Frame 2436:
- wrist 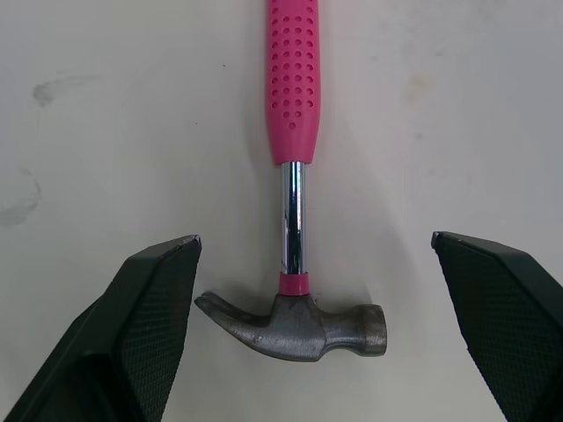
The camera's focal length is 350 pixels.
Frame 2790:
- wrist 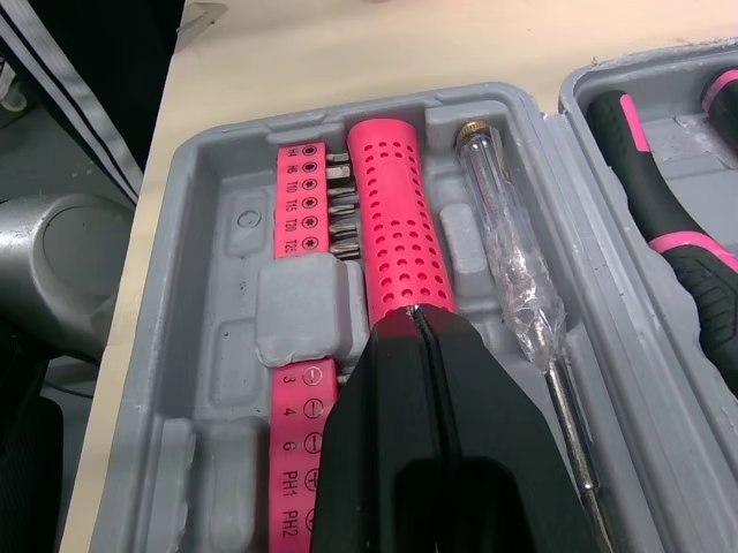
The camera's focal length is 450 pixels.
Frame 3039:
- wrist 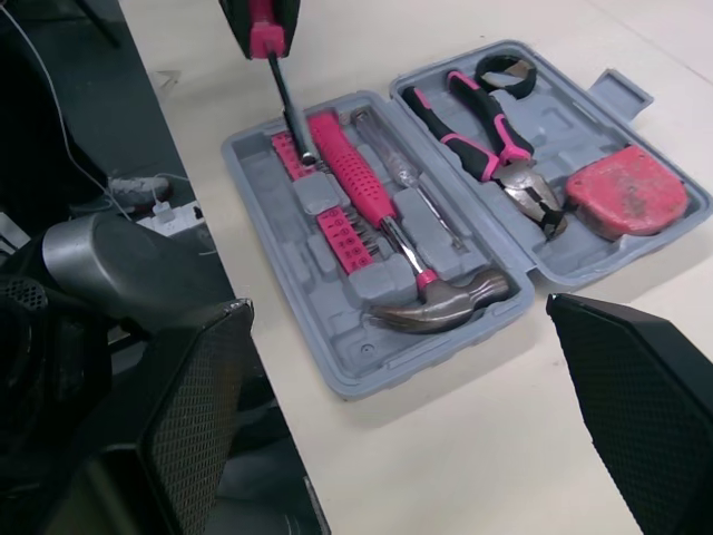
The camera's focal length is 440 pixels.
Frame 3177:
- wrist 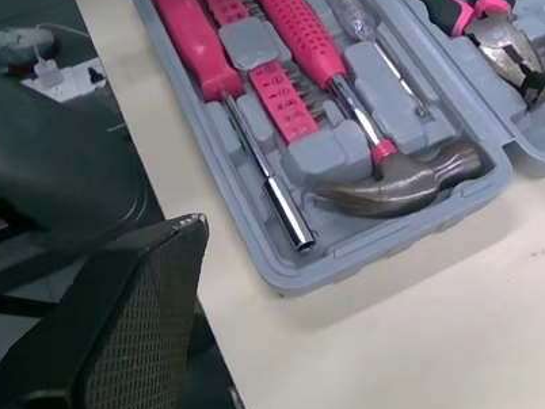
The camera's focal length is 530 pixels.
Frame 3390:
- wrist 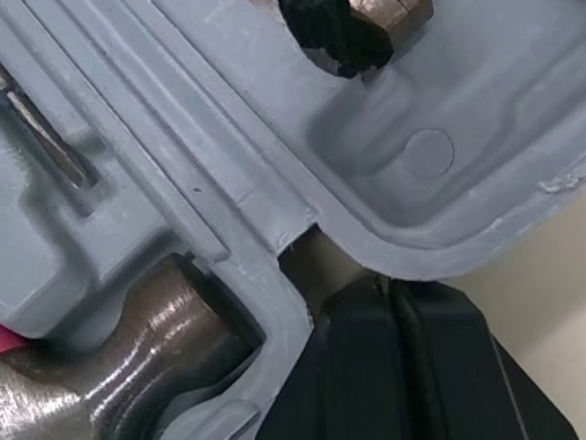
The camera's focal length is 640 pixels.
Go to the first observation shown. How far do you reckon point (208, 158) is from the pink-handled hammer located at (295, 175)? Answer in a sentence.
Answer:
The actual distance between point (208, 158) and the pink-handled hammer located at (295, 175) is close to 1.5 inches.
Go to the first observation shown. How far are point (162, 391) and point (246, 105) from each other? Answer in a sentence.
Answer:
The real-world distance between point (162, 391) and point (246, 105) is approximately 4.3 inches.
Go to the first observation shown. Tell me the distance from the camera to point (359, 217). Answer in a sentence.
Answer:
The camera's distance to point (359, 217) comes out to 5.5 inches.
